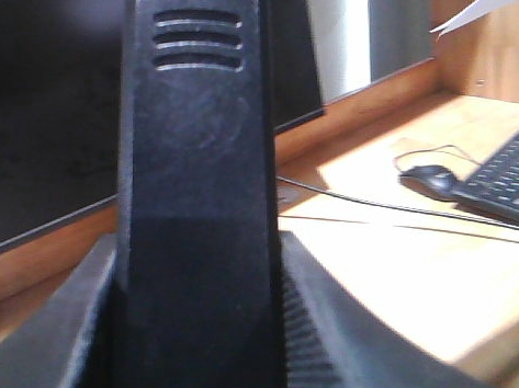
How big is the black mouse along its longest side? about 9.0 centimeters
Need depth of the black mouse from the camera. about 86.0 centimeters
